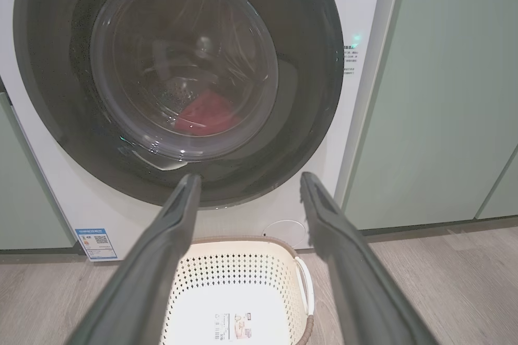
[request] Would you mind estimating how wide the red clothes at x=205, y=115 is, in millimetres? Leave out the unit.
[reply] 98
